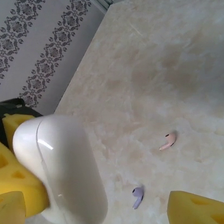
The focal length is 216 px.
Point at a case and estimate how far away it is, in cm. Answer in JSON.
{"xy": [60, 170], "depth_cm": 8.9}
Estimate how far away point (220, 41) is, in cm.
34.1
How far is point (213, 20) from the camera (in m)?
0.37
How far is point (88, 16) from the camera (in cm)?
74.2
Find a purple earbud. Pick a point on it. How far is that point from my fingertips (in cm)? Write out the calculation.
Where the fingertips would meet: pixel (97, 202), depth: about 9.3 cm
Purple earbud: pixel (137, 196), depth: about 33.1 cm
Ahead = object depth - fingertip depth = 33.1 - 9.3 = 23.8 cm
Right of the fingertips: about 6.5 cm
Down from the fingertips: about 8.1 cm
Distance = sqrt(ahead^2 + right^2 + down^2) = sqrt(23.8^2 + 6.5^2 + 8.1^2) = 26.0 cm
